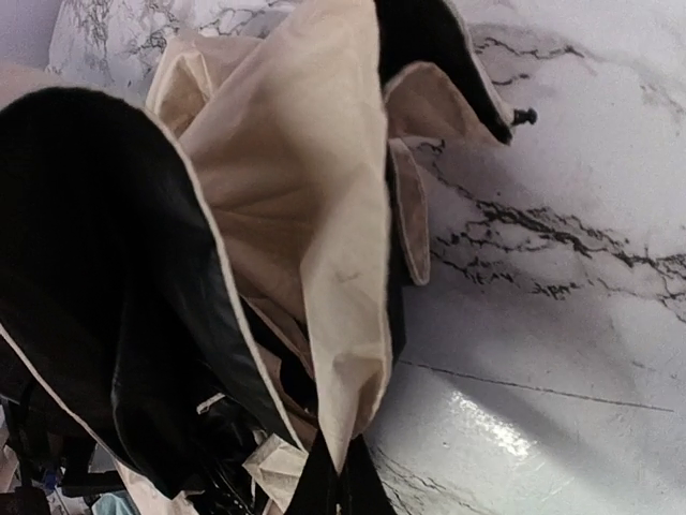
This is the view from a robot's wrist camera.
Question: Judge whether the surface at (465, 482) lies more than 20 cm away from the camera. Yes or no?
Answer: no

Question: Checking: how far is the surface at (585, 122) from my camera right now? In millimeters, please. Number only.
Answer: 76

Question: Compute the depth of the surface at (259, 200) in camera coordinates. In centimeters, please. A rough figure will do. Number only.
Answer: 10

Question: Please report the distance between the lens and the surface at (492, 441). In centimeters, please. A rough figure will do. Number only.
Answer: 10

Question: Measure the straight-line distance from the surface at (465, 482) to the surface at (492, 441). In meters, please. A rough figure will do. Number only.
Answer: 0.02

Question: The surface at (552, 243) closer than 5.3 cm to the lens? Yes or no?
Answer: no

